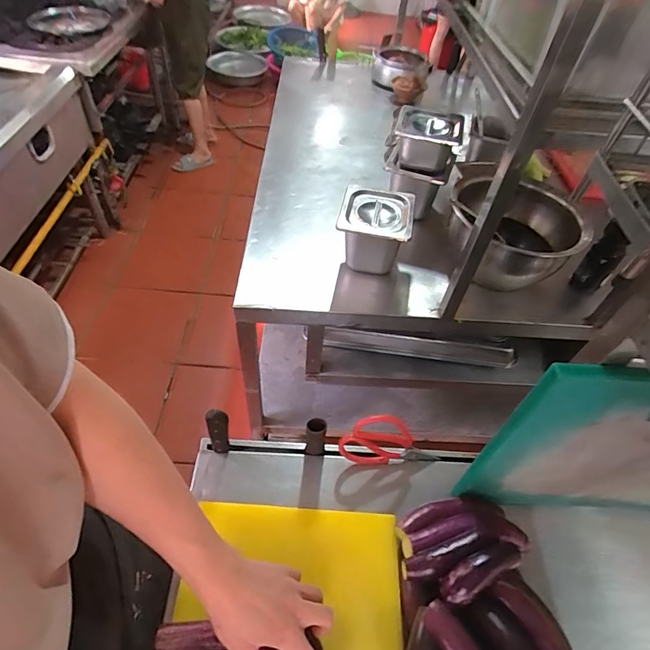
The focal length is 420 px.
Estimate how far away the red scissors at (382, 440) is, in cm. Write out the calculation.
Edge pixels: (348, 460), (435, 455)
Real size parallel to the image plane ≈ 14.3 cm
Apparent size = √((435 − 348)² + (460 − 455)²) = 87 px
Depth = focal length × real size ÷ apparent size = 420 × 14.3 ÷ 87 = 69.0 cm
